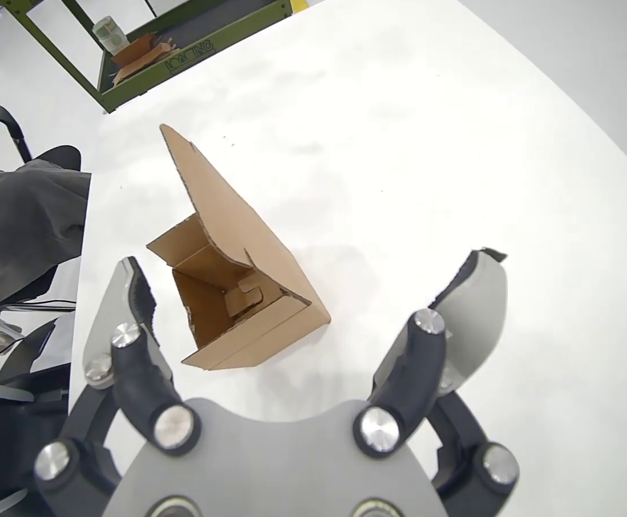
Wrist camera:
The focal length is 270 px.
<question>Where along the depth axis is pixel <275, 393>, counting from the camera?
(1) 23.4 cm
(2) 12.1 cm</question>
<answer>1</answer>
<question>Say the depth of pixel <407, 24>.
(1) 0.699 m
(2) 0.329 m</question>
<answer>2</answer>
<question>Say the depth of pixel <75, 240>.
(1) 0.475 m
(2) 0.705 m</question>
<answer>1</answer>
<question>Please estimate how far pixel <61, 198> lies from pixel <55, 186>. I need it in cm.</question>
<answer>2.2 cm</answer>
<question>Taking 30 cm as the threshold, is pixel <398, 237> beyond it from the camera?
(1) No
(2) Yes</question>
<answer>1</answer>
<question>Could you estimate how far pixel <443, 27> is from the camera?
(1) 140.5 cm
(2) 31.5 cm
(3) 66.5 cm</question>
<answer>2</answer>
